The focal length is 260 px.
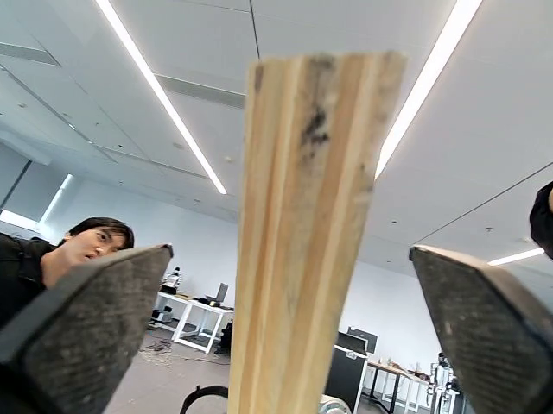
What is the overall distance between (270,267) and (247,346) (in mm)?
24

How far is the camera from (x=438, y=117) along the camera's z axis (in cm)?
166.5

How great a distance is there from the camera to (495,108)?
4.923 ft

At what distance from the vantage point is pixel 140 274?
0.07 metres

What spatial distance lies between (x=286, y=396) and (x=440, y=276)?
5.0cm

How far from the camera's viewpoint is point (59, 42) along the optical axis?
2002 mm

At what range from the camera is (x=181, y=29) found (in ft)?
5.27

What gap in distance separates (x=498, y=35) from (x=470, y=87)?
285 millimetres

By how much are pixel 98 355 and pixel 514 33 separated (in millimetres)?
1785

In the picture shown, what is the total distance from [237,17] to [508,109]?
1.60 m

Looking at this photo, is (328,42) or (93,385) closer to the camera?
(93,385)

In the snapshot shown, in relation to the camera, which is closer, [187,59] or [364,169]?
[364,169]

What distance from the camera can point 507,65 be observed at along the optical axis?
128.4 cm

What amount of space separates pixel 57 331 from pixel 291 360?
51 millimetres

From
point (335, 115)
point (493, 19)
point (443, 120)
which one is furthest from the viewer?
point (443, 120)

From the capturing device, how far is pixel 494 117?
5.087 feet

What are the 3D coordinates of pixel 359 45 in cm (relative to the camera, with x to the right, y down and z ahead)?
(40.1, -95.7, 138.6)

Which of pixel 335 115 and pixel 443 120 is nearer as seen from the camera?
pixel 335 115

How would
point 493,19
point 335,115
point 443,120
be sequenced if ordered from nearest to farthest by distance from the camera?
point 335,115
point 493,19
point 443,120

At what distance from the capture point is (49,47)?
2070 millimetres

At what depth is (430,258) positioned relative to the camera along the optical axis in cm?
6.7

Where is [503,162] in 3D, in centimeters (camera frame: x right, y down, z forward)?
(152.8, -44.4, 182.2)

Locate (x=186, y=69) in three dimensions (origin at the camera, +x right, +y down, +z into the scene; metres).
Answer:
(-0.697, -1.119, 1.870)
